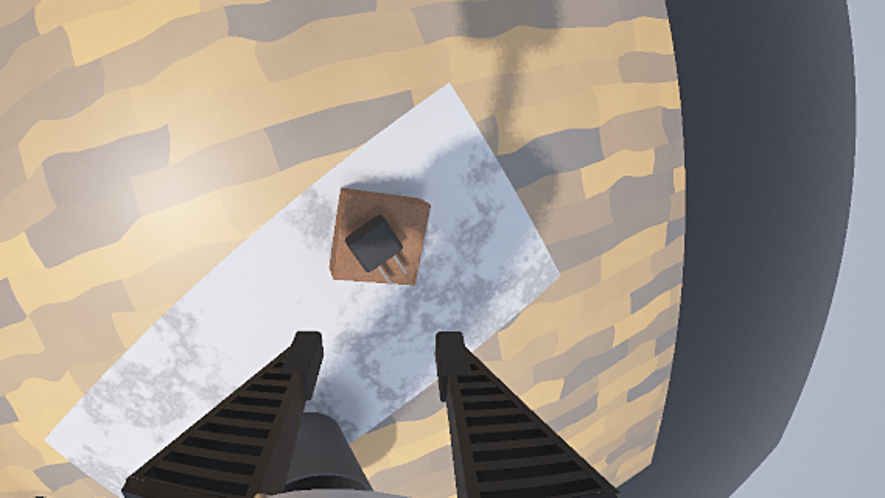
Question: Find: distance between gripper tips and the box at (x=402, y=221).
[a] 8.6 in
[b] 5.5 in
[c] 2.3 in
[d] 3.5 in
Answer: [b] 5.5 in

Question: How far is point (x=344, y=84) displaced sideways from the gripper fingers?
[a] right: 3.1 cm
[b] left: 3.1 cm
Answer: [b] left: 3.1 cm

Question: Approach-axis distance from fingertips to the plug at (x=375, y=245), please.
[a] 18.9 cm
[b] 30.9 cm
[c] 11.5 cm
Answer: [c] 11.5 cm

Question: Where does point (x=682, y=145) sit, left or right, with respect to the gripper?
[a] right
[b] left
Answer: [a] right

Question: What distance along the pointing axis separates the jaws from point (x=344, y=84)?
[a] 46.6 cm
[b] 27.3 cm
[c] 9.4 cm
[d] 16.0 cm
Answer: [d] 16.0 cm

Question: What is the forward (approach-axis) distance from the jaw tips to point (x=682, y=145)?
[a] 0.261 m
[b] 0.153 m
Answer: [a] 0.261 m

